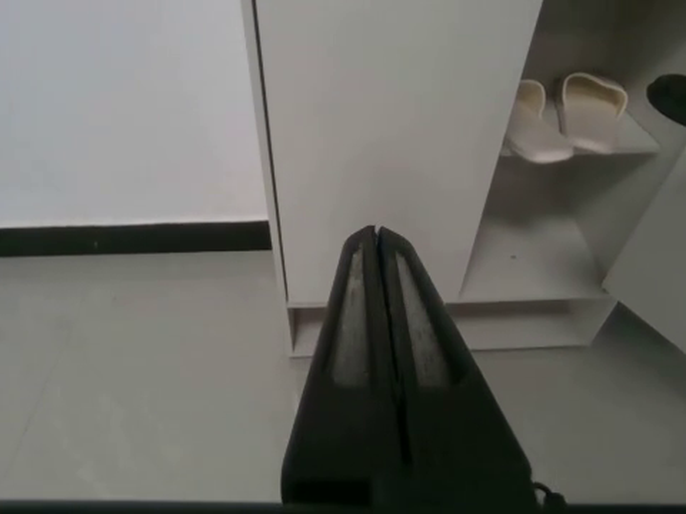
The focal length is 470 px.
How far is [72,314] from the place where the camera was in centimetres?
92.9

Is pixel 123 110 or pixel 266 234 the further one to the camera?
pixel 266 234

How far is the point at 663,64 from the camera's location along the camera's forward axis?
2.183 ft

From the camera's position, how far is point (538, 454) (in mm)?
763

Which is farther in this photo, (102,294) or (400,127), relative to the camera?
(102,294)

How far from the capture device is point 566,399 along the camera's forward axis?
0.834 metres

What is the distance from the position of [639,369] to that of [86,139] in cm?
111.5

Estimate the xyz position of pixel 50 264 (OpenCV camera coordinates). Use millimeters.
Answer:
(-645, 18, 1017)

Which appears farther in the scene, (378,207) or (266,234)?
(266,234)

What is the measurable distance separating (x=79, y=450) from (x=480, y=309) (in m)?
0.759

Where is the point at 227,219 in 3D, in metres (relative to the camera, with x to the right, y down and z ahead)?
(-0.248, -0.081, 1.000)

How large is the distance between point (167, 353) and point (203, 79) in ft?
1.639

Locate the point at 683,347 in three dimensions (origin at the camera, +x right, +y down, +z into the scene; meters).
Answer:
(0.507, 0.136, 0.698)

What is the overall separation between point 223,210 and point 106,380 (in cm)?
39.6

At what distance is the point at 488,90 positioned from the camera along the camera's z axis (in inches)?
20.09

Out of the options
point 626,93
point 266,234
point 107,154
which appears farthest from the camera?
point 266,234

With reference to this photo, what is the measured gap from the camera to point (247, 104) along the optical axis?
32.24 inches

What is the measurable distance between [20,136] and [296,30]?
26.28 inches

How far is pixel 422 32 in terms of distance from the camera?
463 mm

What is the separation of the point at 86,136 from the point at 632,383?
1.099 m

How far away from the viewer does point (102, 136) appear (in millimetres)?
851

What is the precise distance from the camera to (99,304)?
947 millimetres

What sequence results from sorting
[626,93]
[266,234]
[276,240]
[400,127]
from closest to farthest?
[400,127] → [276,240] → [626,93] → [266,234]
